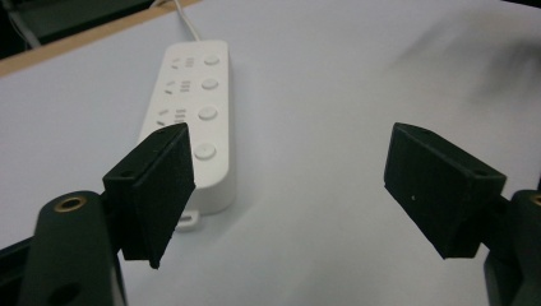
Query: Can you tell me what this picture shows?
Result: A white power strip with a row of round buttons lies on a pale tabletop, seen between the two black jaws of a gripper.
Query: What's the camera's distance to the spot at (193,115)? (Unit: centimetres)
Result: 22.6
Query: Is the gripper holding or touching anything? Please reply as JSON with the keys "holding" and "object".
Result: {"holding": false, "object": null}
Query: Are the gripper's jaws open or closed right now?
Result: The jaws are open, with a wide gap between them.
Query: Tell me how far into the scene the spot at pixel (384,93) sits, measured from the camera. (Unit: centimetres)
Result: 28.8
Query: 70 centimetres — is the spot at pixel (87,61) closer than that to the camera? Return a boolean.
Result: true
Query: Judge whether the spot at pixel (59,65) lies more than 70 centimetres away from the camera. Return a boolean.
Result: false
